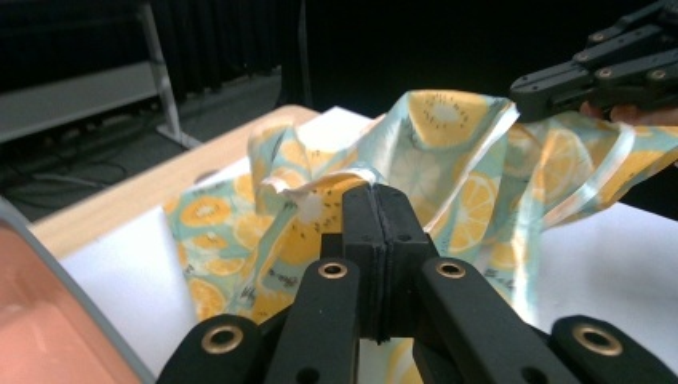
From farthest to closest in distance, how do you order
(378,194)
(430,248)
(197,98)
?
(197,98), (378,194), (430,248)

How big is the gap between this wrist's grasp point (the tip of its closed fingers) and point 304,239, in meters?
0.045

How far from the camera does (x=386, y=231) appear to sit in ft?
0.284

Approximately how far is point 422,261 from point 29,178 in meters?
1.962

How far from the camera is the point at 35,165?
156.5 cm

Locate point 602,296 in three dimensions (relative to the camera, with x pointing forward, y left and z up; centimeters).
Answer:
(30.9, -23.6, -9.4)

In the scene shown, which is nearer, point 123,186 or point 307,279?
point 307,279

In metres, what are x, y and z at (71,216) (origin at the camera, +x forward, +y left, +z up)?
(0.393, 0.306, -0.028)

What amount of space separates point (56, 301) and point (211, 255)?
0.382 ft

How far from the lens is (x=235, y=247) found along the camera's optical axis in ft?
1.072

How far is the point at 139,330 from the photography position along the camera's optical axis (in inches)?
10.37

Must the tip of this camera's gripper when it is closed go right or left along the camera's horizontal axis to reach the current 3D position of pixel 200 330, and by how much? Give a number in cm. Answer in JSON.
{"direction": "left", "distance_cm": 3.3}

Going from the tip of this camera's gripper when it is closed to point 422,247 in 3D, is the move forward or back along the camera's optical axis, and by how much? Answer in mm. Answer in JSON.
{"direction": "back", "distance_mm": 32}

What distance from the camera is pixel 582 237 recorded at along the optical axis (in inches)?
14.43

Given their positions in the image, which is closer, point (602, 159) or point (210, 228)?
point (602, 159)

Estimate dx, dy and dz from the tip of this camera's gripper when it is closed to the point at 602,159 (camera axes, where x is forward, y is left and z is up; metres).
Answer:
(0.068, -0.129, 0.025)

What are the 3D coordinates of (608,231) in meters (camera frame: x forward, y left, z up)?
(0.377, -0.295, -0.043)

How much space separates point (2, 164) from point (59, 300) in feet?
5.809

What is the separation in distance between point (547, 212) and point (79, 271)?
376mm

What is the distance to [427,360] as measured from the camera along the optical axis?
7.0cm

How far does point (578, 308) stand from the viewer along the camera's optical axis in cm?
29.8

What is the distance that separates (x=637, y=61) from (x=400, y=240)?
0.206 m

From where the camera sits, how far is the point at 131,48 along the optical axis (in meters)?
1.586

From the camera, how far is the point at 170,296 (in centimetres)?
28.8

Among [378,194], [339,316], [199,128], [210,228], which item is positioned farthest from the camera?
[199,128]

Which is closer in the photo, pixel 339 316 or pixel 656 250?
pixel 339 316

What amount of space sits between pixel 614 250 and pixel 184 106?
2.205 metres
